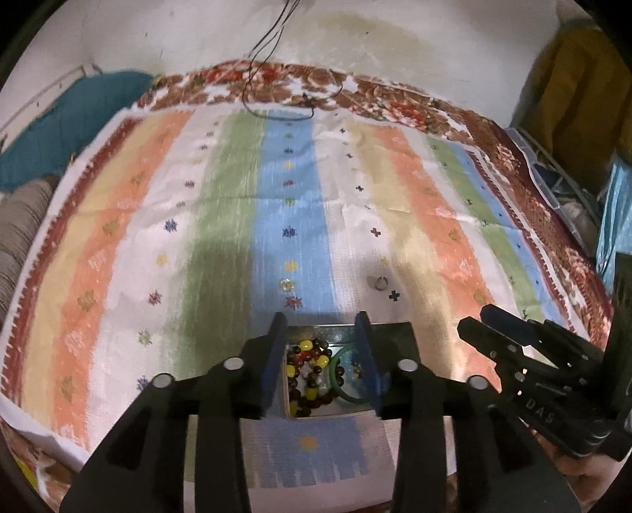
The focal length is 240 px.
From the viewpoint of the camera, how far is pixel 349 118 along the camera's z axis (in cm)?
63.0

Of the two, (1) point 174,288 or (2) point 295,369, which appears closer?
(2) point 295,369

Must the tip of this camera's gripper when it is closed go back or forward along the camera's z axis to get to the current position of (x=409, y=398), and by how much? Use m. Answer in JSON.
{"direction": "back", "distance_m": 0.066}

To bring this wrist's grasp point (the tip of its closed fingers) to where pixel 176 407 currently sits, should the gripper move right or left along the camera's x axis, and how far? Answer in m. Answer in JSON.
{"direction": "left", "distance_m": 0.047}

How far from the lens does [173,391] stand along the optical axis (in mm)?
62

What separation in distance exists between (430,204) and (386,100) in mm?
533

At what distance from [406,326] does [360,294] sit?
93 millimetres

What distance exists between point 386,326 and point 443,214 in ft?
1.118

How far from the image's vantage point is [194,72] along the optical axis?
0.618 metres

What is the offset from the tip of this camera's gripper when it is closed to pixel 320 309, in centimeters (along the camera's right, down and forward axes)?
(0.1, 2.8, 17.7)

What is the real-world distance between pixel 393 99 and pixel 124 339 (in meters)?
1.015

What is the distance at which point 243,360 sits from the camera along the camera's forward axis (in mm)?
83

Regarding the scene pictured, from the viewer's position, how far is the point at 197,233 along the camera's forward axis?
1.076ft

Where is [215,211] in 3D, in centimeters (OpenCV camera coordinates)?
(-16.8, -7.8, 35.7)

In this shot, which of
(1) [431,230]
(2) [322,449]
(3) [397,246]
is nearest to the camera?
(2) [322,449]

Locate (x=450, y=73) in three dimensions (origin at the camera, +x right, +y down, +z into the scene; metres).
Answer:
(0.574, -0.827, 0.713)

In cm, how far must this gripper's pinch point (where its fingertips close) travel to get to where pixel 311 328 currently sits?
10.9

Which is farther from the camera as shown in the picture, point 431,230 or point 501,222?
point 501,222

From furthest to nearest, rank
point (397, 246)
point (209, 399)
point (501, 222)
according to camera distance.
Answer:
point (501, 222) → point (397, 246) → point (209, 399)

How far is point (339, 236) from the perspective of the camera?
0.376 metres

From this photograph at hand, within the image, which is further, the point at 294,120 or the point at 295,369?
the point at 294,120

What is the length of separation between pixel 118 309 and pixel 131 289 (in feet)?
0.116

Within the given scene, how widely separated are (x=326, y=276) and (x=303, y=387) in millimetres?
153

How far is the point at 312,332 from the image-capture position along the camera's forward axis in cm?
24.1

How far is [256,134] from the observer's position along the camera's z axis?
1.645ft

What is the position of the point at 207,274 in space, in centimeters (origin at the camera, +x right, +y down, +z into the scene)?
(-14.8, 1.8, 29.8)

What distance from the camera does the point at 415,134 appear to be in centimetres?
67.7
